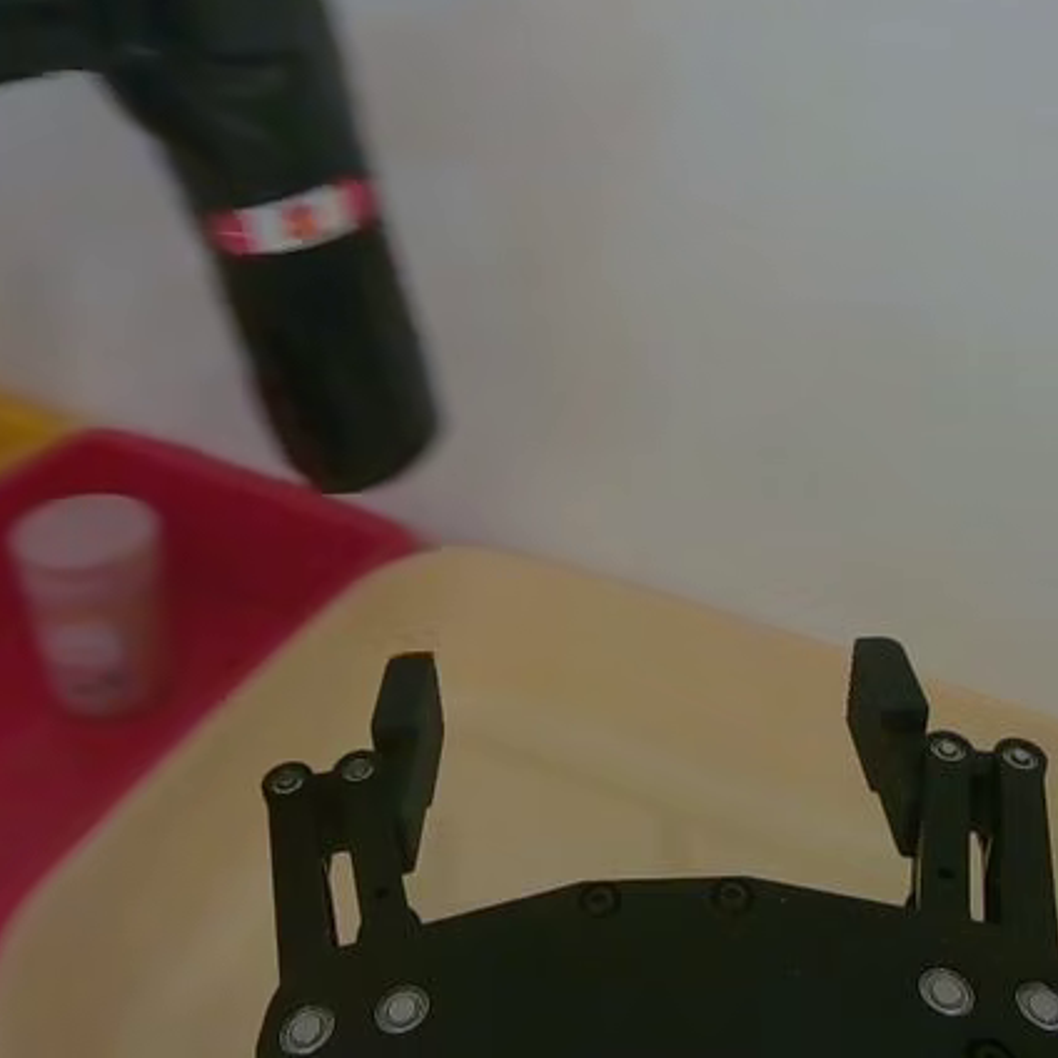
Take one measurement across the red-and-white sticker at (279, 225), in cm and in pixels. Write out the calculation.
Physical span ≈ 3.6 cm
Endpoints: (215, 243), (374, 201)
Span in pixels = √((374 − 215)² + (243 − 201)²) = 164 px
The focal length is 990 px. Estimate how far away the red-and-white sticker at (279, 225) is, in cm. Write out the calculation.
Distance from the camera = focal length × physical span / span in pixels = 990 × 3.6 / 164 = 21.7 cm
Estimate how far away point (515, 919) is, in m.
0.11
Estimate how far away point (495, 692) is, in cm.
42.8
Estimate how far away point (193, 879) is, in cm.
30.7
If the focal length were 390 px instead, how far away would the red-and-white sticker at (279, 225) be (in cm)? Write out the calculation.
Distance from the camera = focal length × physical span / span in pixels = 390 × 3.6 / 164 = 8.6 cm
